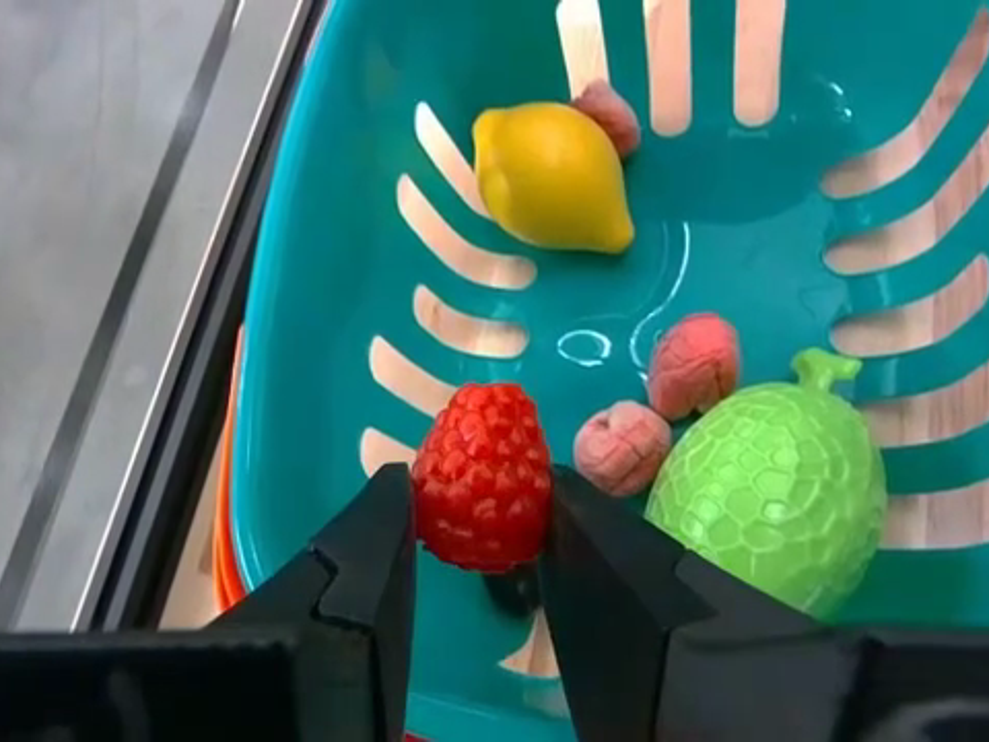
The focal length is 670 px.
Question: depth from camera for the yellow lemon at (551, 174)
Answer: 20.1cm

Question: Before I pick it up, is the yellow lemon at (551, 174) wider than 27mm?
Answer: yes

